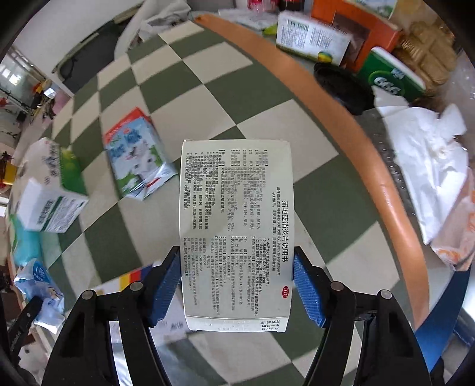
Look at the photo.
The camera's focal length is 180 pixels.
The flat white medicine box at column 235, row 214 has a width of 7 cm.
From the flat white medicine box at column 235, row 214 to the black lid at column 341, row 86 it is 21 cm.
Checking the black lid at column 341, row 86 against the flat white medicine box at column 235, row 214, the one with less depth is the flat white medicine box.
